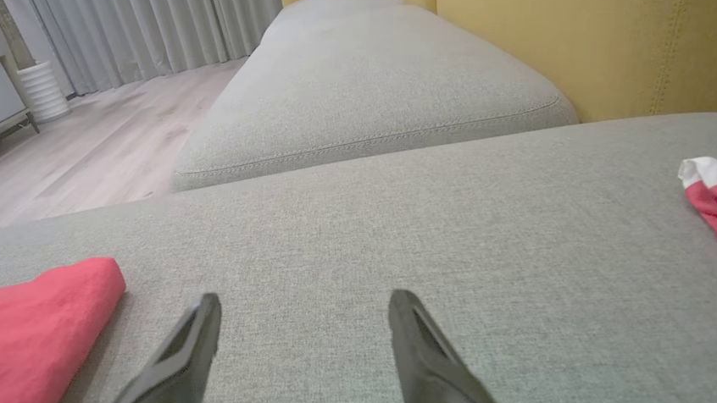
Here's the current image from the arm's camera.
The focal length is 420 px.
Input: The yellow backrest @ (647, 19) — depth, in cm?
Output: around 49.5 cm
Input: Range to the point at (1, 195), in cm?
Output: around 163.2 cm
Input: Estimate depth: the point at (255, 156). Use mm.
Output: around 552 mm
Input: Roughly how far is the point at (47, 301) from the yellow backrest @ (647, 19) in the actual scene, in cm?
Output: around 59.4 cm
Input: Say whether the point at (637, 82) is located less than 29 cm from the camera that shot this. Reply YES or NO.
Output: NO
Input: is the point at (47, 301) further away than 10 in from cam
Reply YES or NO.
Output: NO
